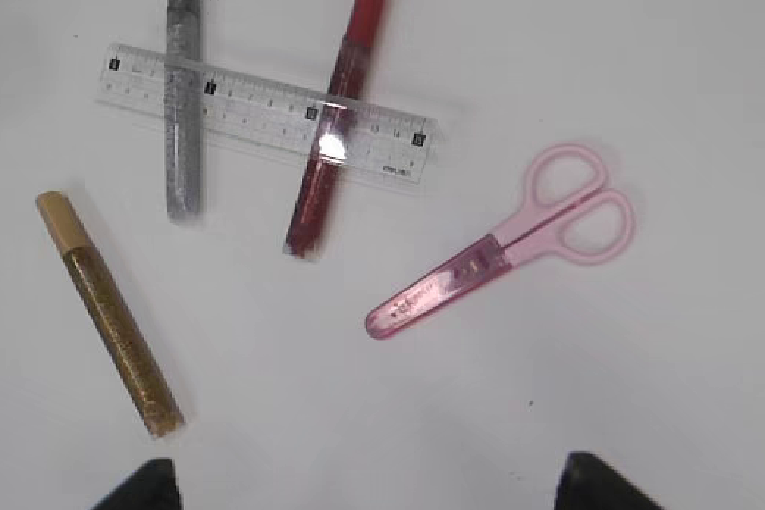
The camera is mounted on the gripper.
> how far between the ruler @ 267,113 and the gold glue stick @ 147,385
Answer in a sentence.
Taking depth into account, the ruler @ 267,113 and the gold glue stick @ 147,385 are 13.6 cm apart.
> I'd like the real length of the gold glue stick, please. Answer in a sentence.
Measured along its longest side, the gold glue stick is about 13.0 cm.
